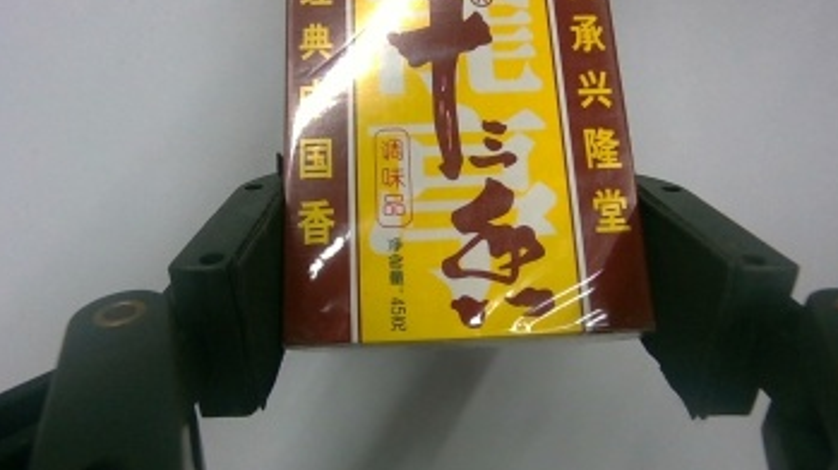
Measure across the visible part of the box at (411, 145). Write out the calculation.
True size ~ 5.4 cm
Edges: (286, 147), (627, 142)
Size in pixels = sqrt((627 - 286)**2 + (147 - 142)**2) = 341 px
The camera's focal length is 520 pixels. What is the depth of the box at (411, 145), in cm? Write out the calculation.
Depth = focal length * true size / size in pixels = 520 * 5.4 / 341 = 8.2 cm
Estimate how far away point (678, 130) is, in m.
0.159
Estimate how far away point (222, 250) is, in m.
0.069
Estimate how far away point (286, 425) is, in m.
0.124
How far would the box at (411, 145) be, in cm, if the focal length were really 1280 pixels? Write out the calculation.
Depth = focal length * true size / size in pixels = 1280 * 5.4 / 341 = 20.3 cm
